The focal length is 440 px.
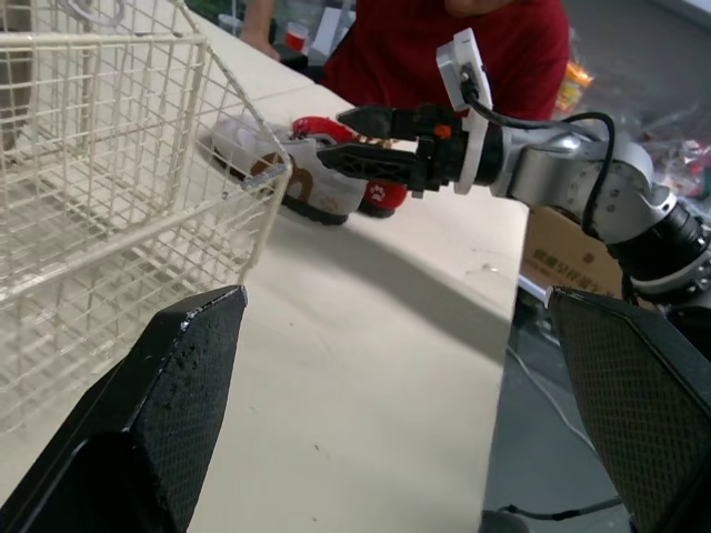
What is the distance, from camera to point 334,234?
397 mm

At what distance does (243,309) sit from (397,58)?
87.4 centimetres

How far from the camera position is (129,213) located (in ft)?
0.94

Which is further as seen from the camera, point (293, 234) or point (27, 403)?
point (293, 234)

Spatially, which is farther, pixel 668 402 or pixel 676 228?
pixel 676 228

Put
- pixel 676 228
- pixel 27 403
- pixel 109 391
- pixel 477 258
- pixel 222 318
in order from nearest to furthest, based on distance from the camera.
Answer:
1. pixel 109 391
2. pixel 222 318
3. pixel 27 403
4. pixel 676 228
5. pixel 477 258

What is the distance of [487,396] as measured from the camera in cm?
32.0

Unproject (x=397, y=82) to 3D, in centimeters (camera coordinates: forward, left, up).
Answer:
(87.9, -8.0, 37.1)

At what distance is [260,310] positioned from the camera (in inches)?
11.50

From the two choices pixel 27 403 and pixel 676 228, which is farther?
pixel 676 228

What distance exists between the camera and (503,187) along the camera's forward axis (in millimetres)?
349

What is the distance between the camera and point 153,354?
65 millimetres

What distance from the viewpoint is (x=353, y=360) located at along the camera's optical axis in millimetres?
293

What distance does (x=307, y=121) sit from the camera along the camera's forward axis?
0.46m

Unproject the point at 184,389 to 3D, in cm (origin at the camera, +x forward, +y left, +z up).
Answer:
(6.9, 2.7, -1.9)

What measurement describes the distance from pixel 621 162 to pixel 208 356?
0.32m

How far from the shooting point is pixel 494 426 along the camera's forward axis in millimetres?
301

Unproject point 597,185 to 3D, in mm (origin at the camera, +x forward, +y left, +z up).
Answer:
(313, -173, 58)

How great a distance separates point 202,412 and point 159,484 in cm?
1.6

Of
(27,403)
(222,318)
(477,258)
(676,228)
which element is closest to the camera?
(222,318)

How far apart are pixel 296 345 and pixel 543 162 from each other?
0.22m

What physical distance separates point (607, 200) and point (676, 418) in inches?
11.82
